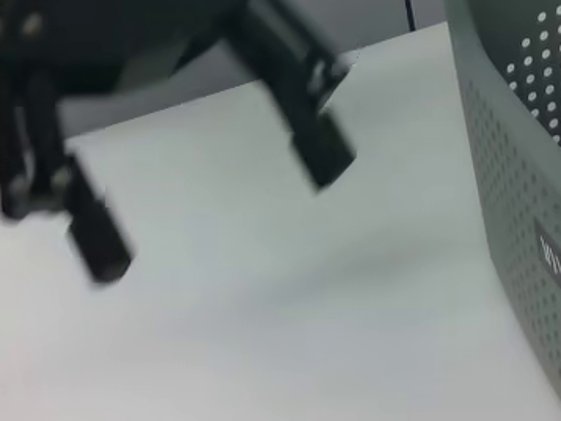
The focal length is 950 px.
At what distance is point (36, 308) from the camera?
1.901 ft

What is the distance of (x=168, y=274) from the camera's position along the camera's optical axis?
0.575m

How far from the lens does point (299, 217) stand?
58.8 centimetres

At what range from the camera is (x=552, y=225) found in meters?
0.336

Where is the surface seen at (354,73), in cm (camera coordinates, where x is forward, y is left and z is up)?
(72.3, -5.6, 10.5)

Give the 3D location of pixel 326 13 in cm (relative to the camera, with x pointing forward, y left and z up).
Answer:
(82.9, -4.0, 17.3)

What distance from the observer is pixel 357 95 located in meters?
0.695

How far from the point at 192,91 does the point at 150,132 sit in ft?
0.411

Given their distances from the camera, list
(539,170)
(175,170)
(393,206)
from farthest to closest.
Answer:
(175,170), (393,206), (539,170)

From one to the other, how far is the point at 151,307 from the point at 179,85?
12.91 inches

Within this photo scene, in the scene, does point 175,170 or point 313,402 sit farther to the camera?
point 175,170

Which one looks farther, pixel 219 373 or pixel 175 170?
pixel 175 170

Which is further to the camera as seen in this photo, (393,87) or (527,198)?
(393,87)

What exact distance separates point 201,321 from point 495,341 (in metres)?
0.164

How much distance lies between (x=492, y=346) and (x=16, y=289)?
30.2cm

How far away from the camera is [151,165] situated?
0.686 meters

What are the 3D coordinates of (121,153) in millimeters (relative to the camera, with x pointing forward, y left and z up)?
(712, 118, 43)

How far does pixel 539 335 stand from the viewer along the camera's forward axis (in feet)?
1.362

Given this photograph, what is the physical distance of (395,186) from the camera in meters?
0.590

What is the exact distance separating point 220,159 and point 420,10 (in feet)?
0.923

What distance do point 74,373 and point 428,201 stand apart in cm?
22.4

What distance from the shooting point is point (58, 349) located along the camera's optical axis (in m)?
0.544

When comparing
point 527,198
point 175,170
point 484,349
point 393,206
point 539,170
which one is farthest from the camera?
point 175,170
